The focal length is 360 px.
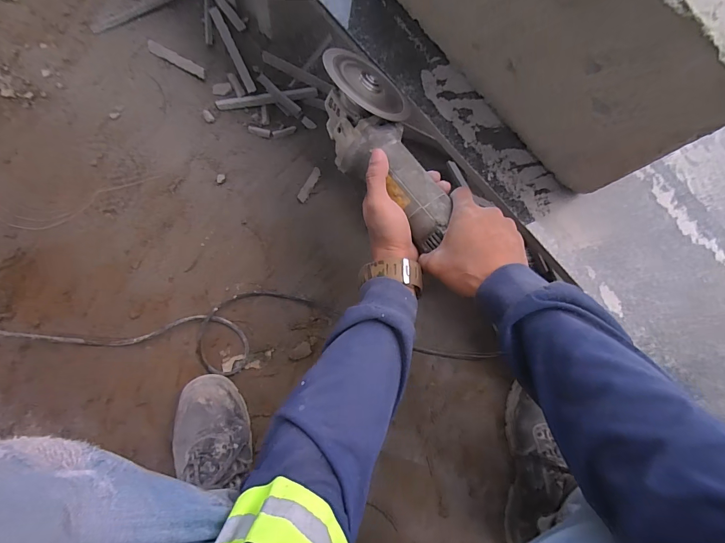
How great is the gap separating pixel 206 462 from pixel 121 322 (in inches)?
10.39

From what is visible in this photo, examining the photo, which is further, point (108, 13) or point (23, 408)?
point (108, 13)

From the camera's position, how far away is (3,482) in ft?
0.526

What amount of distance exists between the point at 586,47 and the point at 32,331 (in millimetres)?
811

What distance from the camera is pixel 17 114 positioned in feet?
1.984

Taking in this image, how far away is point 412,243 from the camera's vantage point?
392 millimetres

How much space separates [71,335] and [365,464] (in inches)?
21.26

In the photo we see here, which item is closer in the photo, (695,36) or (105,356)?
(695,36)

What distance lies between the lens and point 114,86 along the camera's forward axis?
63.9 centimetres

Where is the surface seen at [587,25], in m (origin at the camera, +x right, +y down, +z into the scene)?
(0.178, -0.195, 0.289)

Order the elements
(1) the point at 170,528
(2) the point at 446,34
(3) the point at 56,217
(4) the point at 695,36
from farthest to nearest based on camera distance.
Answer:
(3) the point at 56,217 > (2) the point at 446,34 > (4) the point at 695,36 > (1) the point at 170,528

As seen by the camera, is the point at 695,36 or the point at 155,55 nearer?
the point at 695,36

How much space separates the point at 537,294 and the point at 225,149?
22.80 inches

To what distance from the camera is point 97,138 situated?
61.8cm

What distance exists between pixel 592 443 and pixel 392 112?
337 mm

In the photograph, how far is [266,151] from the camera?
65.5 cm

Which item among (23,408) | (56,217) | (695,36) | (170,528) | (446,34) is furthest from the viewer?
(56,217)

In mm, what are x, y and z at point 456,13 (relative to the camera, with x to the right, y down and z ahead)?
(98, -270, 379)

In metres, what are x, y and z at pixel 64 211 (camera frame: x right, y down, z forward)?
(-0.493, -0.100, 0.594)

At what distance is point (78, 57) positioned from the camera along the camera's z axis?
0.641 metres

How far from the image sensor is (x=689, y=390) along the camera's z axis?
402 millimetres

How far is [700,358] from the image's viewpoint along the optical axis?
409mm

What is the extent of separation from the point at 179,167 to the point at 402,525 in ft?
2.312
